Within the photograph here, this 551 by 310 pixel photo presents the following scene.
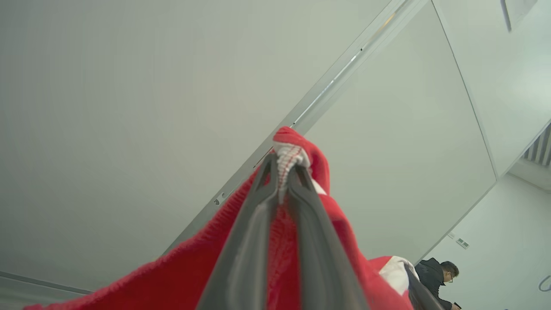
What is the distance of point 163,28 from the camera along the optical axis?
0.37 m

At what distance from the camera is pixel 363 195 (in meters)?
0.70

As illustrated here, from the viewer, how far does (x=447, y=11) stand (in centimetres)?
52.3

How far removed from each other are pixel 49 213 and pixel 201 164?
335 millimetres

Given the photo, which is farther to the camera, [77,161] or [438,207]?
[438,207]

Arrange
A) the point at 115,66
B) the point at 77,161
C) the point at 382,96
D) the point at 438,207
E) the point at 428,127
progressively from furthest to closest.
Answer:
the point at 438,207
the point at 428,127
the point at 382,96
the point at 77,161
the point at 115,66

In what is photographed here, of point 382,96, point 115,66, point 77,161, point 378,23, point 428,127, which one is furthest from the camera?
point 428,127

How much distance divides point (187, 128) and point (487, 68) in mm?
914

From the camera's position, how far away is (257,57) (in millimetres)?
443

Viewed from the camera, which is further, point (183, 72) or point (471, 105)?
point (471, 105)

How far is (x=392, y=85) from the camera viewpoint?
0.57 meters

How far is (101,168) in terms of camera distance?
0.43 metres

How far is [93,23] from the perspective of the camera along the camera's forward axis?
336mm

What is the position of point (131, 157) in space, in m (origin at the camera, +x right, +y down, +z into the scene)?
(-0.306, 0.019, 0.439)

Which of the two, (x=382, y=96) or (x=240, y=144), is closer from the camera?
(x=240, y=144)

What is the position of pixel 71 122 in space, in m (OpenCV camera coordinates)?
(-0.384, -0.049, 0.380)

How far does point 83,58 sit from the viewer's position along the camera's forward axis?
35.0cm

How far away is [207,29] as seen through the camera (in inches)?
15.55

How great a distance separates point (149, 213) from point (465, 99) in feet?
3.29

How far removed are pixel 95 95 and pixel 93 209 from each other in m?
0.26

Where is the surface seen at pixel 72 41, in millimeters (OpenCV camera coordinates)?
(-343, -181, 336)

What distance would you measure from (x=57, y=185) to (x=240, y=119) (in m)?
0.40

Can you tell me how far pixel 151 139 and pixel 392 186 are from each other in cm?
74.4
